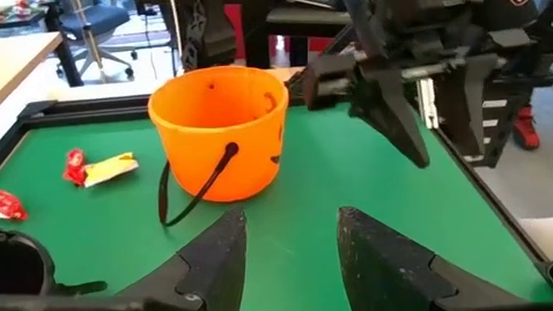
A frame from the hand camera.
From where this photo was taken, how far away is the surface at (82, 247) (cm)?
about 44.6 cm
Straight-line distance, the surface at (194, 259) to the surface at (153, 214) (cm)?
about 45.2 cm
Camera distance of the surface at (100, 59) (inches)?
about 101.8 in
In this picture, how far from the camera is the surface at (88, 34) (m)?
about 2.268 m
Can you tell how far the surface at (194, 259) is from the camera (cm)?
about 7.1 cm
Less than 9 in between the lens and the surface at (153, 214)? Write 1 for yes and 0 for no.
0
